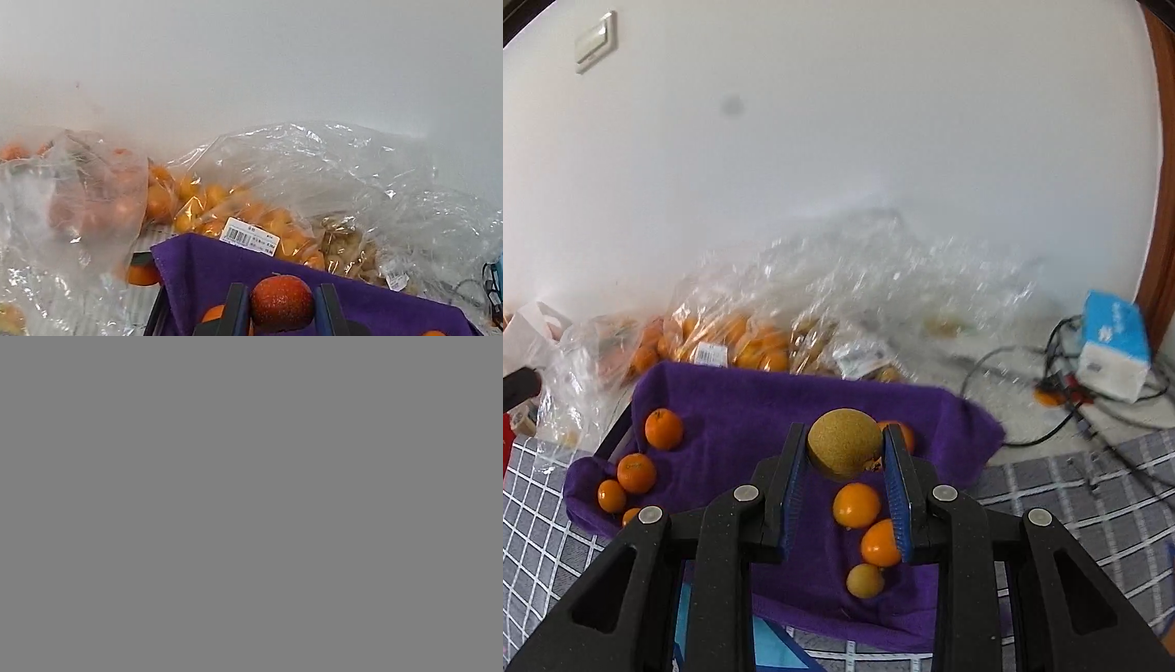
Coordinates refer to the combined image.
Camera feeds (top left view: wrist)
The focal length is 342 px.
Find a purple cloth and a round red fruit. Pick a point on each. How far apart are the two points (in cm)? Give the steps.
Purple cloth: at (398, 315), depth: about 34.3 cm
Round red fruit: at (282, 301), depth: about 11.3 cm
Gap across the image: about 15.2 cm
Depth gap = 34.3 - 11.3 = 23.0 cm
Total distance = sqrt(gap across the image^2 + depth gap^2) = sqrt(15.2^2 + 23.0^2) = 27.6 cm
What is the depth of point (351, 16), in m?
0.329
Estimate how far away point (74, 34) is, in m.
0.303
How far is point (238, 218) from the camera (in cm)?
35.2
